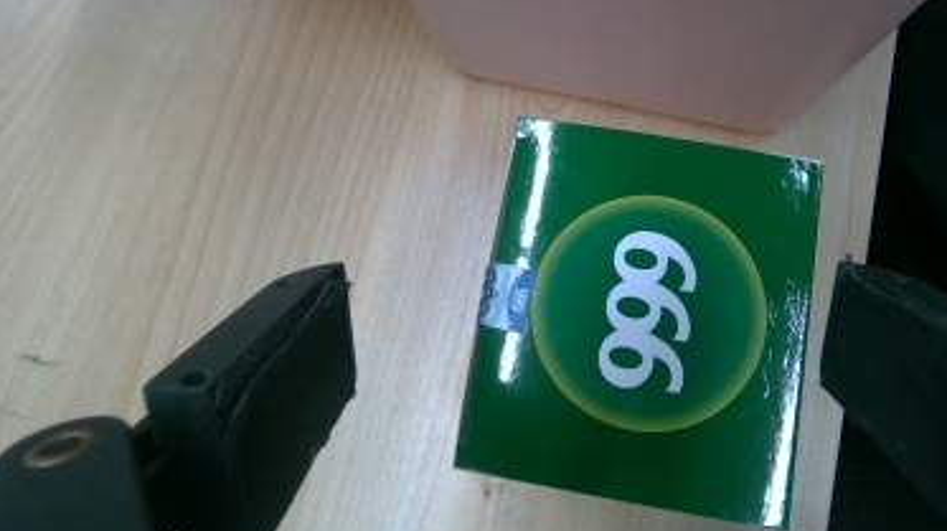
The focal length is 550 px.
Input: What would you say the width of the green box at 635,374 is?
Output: 7.5 centimeters.
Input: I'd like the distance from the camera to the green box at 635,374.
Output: 12.6 centimeters.
